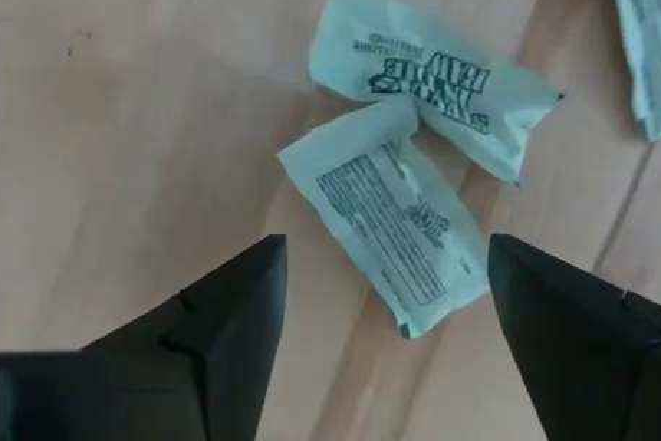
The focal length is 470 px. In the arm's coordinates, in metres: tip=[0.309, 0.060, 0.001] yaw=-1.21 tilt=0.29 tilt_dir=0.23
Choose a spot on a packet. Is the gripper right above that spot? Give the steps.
Packet: at (378, 191)
Spot straight below the gripper: (396, 253)
Offset right in the picture ≈ -0.005 m
Offset up in the picture ≈ 0.015 m
Picture right, in the arm's axes = (cos(yaw), sin(yaw)) = (cos(-1.21), sin(-1.21)) = (0.353, -0.936)
Picture up, in the arm's axes = (-sin(yaw), cos(yaw)) = (0.936, 0.353)
Move = offset right × picture right + offset up × picture up = -0.005 × (0.353, -0.936) + 0.015 × (0.936, 0.353) = (0.012, 0.010) m
Target = tip + move = (0.309, 0.060) + (0.012, 0.010) = (0.321, 0.070) m
Length of the move = √(0.012² + 0.010²) = 0.016 m
Lined up (within 0.02 m)? 0.016 < 0.02, so yes
